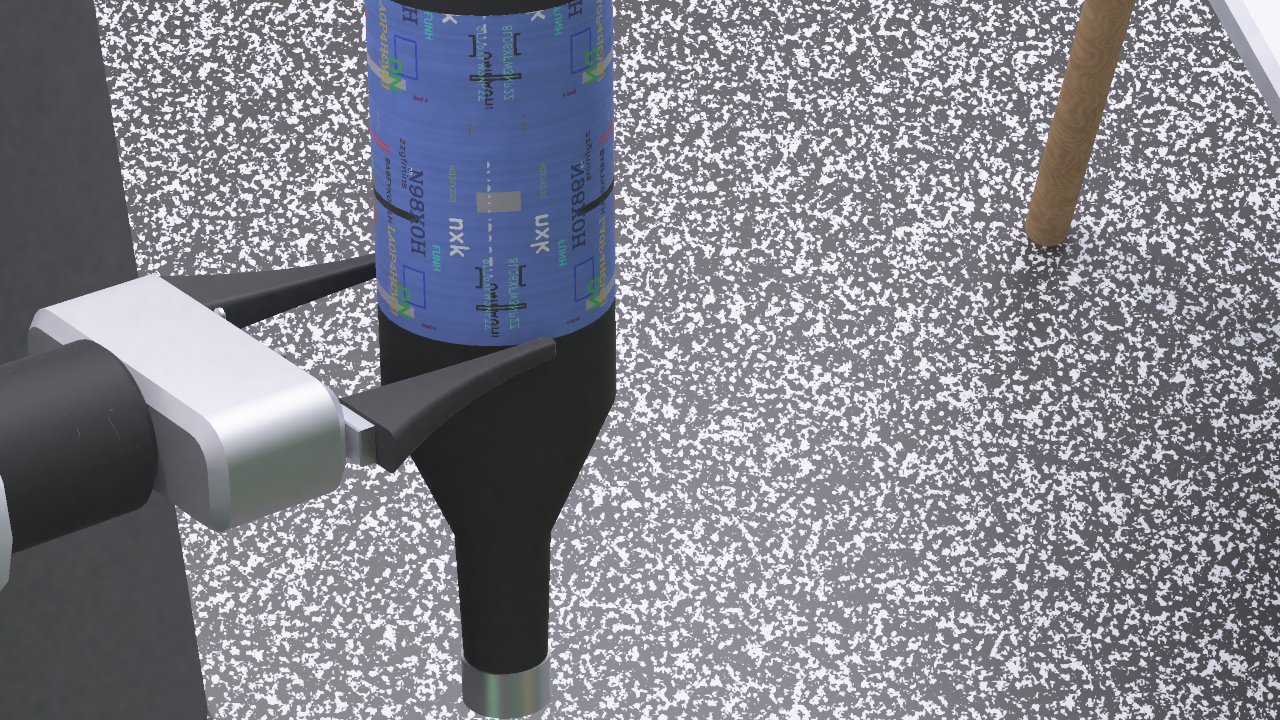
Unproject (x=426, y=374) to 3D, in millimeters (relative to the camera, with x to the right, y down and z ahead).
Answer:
(-65, 4, 1176)

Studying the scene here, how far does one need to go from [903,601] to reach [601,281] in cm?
115.3

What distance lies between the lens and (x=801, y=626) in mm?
2333

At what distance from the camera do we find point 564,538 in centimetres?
235.2

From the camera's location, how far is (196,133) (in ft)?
8.101

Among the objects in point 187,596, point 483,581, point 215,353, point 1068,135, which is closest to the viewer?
point 215,353

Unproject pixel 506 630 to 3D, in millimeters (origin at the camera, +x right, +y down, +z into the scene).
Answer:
(-44, 89, 1276)

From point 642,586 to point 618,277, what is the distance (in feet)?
0.694

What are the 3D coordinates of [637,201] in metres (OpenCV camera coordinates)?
(-0.002, -0.101, 2.460)

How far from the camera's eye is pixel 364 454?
1.145 m

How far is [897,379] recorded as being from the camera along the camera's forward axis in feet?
7.907

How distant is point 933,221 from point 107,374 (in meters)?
1.373

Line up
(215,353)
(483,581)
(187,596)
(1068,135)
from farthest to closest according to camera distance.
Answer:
(1068,135), (187,596), (483,581), (215,353)

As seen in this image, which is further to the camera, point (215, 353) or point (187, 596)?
point (187, 596)

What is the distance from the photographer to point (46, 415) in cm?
112.1

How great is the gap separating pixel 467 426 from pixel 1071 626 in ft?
3.855

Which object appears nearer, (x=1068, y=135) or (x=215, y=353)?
(x=215, y=353)

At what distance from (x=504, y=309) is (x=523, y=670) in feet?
0.486

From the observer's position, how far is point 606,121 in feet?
3.921

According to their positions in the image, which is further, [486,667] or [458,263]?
[486,667]

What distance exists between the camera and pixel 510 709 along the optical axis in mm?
1290

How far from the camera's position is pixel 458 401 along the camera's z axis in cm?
117.1

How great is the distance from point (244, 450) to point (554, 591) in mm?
1222
